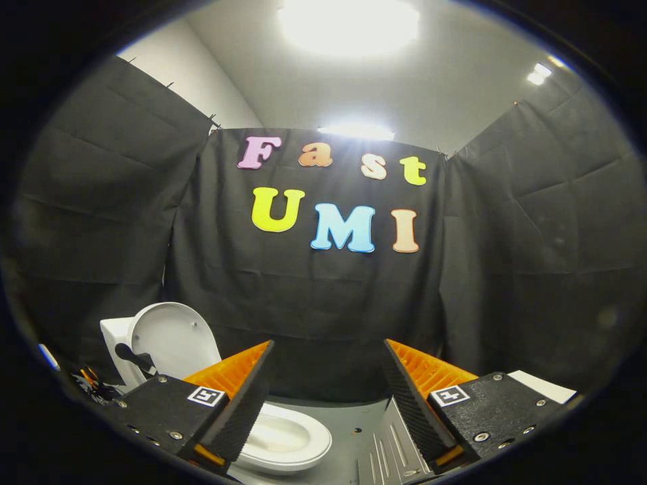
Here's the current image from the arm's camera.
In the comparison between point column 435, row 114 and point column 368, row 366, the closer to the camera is point column 368, row 366.
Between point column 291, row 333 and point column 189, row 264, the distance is 72.2 cm.
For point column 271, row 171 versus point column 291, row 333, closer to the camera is point column 291, row 333.
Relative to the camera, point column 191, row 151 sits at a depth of 124.0 cm.
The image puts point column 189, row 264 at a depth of 110.0 cm.
